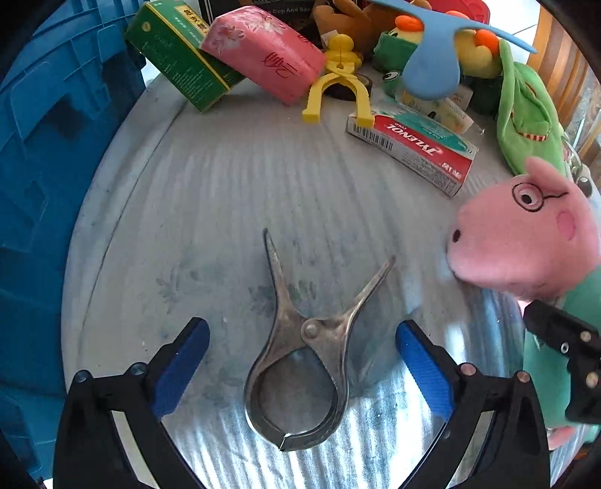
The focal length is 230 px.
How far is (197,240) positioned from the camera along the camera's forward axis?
0.423 ft

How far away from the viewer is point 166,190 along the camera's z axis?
149 mm

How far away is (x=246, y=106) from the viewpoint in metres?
0.193

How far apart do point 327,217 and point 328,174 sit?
3.5 cm

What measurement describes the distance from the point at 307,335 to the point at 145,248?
0.116 m

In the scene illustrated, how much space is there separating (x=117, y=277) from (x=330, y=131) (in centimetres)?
19.3

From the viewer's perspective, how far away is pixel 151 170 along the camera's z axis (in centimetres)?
16.1

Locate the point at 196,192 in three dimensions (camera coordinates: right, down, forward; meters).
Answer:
(-0.072, -0.042, 0.145)

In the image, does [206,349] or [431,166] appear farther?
[431,166]

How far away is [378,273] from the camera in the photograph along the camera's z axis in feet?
0.374

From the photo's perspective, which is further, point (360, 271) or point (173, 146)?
point (173, 146)

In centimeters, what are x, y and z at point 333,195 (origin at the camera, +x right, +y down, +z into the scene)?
(2.1, -3.5, 13.8)

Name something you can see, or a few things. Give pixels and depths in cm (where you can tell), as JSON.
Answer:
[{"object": "metal clamp", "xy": [304, 350], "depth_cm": 10.2}, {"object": "pink pig plush", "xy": [526, 241]}, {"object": "round table", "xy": [210, 181], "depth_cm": 14.9}]

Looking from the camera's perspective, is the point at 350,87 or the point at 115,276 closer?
the point at 115,276

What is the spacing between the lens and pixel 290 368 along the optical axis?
98 millimetres

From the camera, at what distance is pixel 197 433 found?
0.083m

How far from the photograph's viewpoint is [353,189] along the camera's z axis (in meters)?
0.140

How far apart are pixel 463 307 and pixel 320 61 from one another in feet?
0.777
